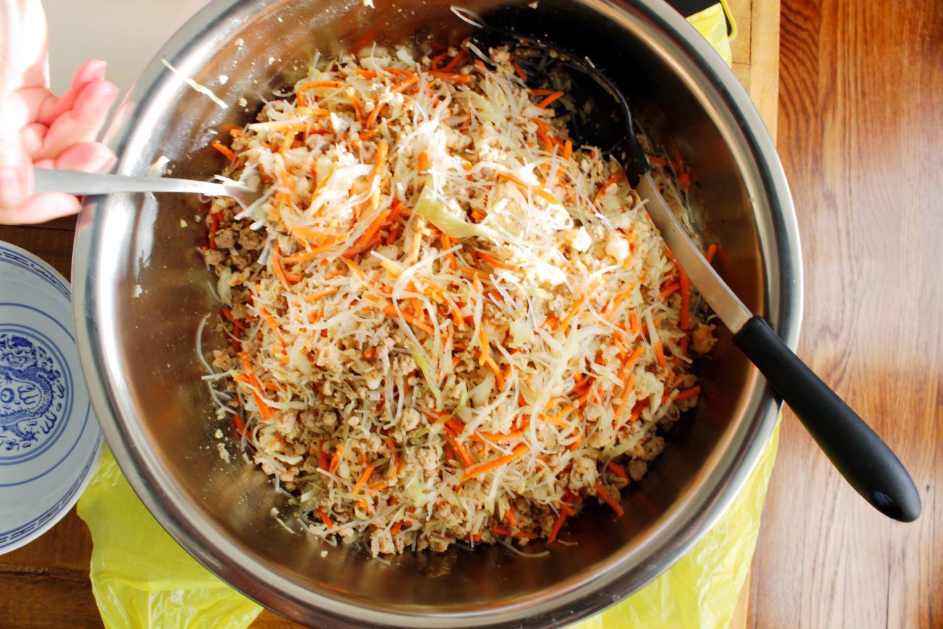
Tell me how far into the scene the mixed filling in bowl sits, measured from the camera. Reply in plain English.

Roughly 396 millimeters.

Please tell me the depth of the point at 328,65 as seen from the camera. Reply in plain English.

The camera is 444 millimeters from the point at 328,65.

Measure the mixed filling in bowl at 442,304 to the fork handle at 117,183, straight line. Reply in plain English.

approx 176 millimeters

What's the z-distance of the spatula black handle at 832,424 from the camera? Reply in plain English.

Around 335 millimeters.

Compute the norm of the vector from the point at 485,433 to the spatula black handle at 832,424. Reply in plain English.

approx 174 millimeters

